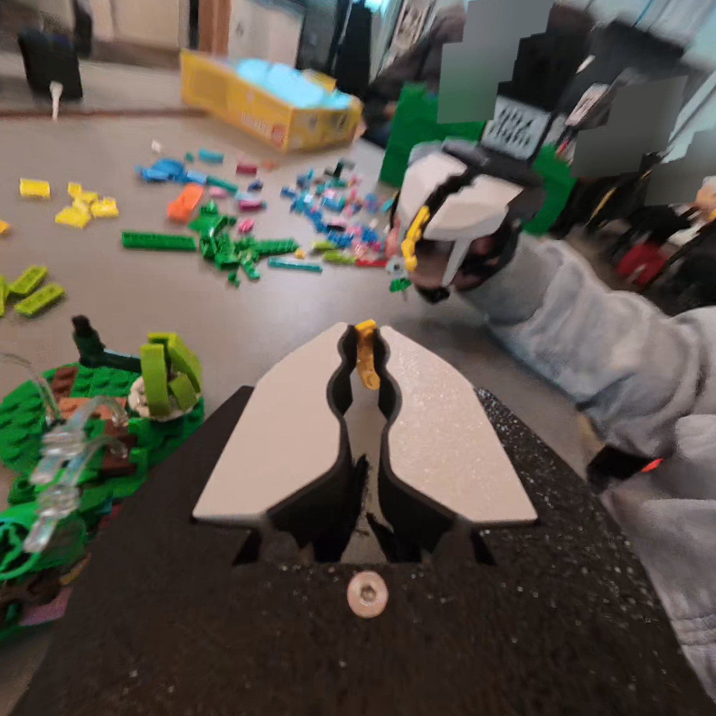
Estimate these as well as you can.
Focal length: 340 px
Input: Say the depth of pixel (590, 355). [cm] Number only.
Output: 28.6
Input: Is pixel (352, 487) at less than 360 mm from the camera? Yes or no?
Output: Yes
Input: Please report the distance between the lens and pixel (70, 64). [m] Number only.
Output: 0.384
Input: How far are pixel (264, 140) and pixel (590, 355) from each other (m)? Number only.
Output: 0.526
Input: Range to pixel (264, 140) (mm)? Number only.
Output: 523
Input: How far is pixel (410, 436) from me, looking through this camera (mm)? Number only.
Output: 80
